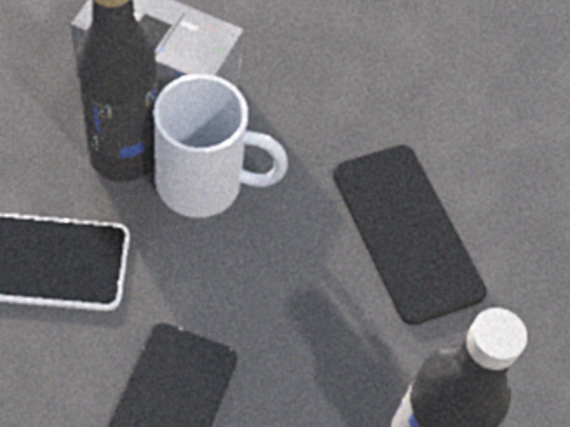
| estimated depth of the spot at 448,281 | 90.7 cm |
| the spot at 461,297 depth value | 90.1 cm |
| measured depth of the spot at 530,332 | 90.1 cm |
| the spot at 220,354 distance from viewpoint | 86.0 cm |
| Distance (the spot at 220,354, the spot at 448,281) | 19.4 cm |
| estimated 3D distance, the spot at 108,145 to the spot at 68,89 | 11.7 cm |
| dist the spot at 461,297 to the spot at 530,332 | 6.0 cm |
